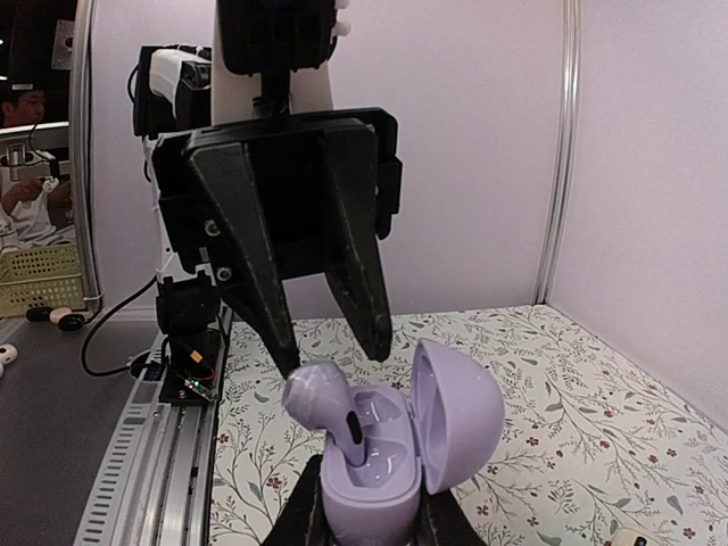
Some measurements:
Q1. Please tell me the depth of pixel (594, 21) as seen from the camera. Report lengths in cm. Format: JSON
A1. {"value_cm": 64.1}

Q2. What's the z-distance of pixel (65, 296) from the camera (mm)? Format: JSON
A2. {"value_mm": 633}

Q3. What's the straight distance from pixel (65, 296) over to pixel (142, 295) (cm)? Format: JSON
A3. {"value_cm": 18.6}

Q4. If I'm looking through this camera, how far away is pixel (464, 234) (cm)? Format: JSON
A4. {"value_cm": 82.0}

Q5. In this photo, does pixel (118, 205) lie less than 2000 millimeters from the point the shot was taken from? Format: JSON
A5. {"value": true}

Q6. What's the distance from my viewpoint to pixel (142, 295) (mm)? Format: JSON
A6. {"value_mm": 676}

